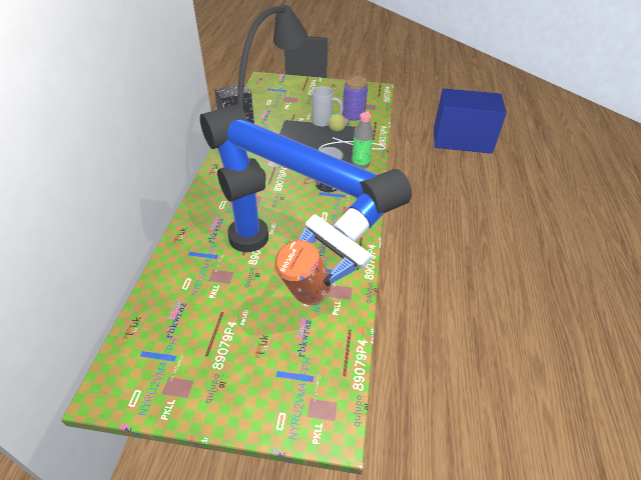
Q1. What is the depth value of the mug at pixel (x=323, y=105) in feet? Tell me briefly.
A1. Around 4.9 ft.

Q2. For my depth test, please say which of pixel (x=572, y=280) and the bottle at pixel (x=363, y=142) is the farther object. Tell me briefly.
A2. Probably pixel (x=572, y=280).

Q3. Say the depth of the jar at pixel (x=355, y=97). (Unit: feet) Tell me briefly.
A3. About 5.0 ft.

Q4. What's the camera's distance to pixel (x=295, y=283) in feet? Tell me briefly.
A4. Around 2.7 ft.

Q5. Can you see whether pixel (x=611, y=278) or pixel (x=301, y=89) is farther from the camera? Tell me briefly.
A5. pixel (x=611, y=278)

